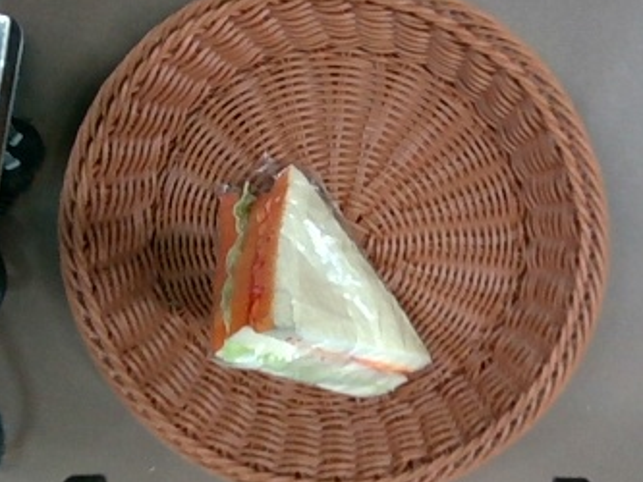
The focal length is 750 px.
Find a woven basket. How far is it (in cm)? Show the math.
Location: (362, 76)
Edge pixels: (62, 235), (605, 235)
Apparent size = 605 − 62 = 543 px
Actual size ≈ 28.6 cm
Depth = focal length × actual size ÷ apparent size = 750 × 28.6 ÷ 543 = 39.5 cm
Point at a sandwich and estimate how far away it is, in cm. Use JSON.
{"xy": [306, 315], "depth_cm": 34.1}
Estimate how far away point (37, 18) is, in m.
0.424
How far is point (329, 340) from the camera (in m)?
0.354
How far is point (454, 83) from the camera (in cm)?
41.6
